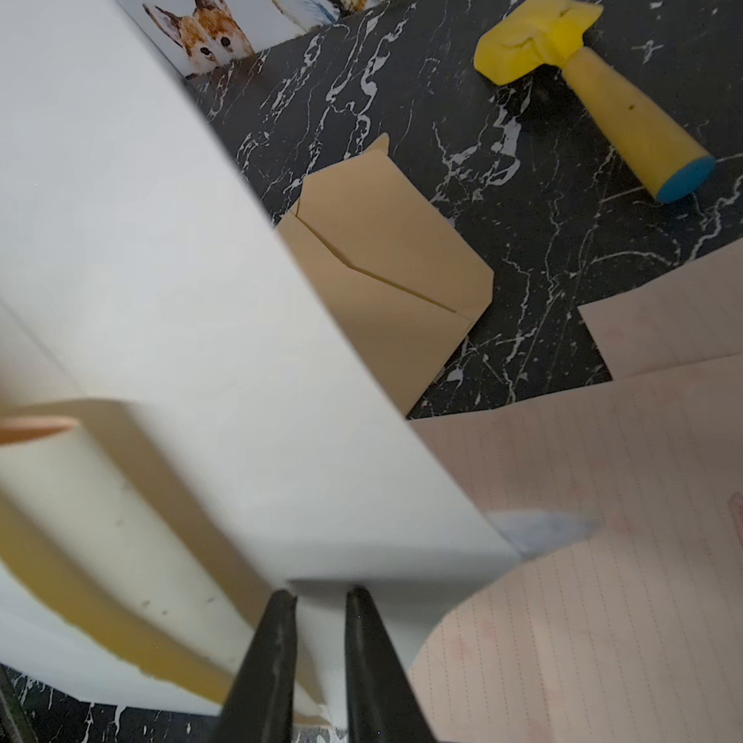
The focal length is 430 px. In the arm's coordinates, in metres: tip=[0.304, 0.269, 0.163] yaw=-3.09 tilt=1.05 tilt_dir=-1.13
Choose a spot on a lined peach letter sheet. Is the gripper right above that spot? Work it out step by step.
Lined peach letter sheet: at (686, 629)
Where the gripper would land: (333, 609)
Offset right in the picture ≈ 0.072 m
Offset up in the picture ≈ -0.007 m
Picture right, in the arm's axes = (cos(yaw), sin(yaw)) = (cos(-3.09), sin(-3.09)) = (-0.999, -0.052)
Picture up, in the arm's axes = (-sin(yaw), cos(yaw)) = (0.052, -0.999)
Move = offset right × picture right + offset up × picture up = 0.072 × (-0.999, -0.052) + (-0.007) × (0.052, -0.999) = (-0.072, 0.003) m
New position = tip + move = (0.304, 0.269) + (-0.072, 0.003) = (0.232, 0.272) m
Distance to move = √((-0.072)² + 0.003²) = 0.072 m
Lined up (within 0.02 m)? 0.072 ≥ 0.02, so no
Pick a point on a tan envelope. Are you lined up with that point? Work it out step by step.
Tan envelope: at (401, 281)
Where the gripper would land: (333, 609)
Offset right in the picture ≈ -0.030 m (as if seen from straight overhead; perspective puts the point's pixel right of the landing spot)
Offset up in the picture ≈ 0.186 m
Picture right, in the arm's axes = (cos(yaw), sin(yaw)) = (cos(-3.09), sin(-3.09)) = (-0.999, -0.052)
Picture up, in the arm's axes = (-sin(yaw), cos(yaw)) = (0.052, -0.999)
Move = offset right × picture right + offset up × picture up = -0.030 × (-0.999, -0.052) + 0.186 × (0.052, -0.999) = (0.040, -0.184) m
New position = tip + move = (0.304, 0.269) + (0.040, -0.184) = (0.344, 0.085) m
Distance to move = √(0.040² + (-0.184)²) = 0.188 m
Lined up (within 0.02 m)? 0.188 ≥ 0.02, so no
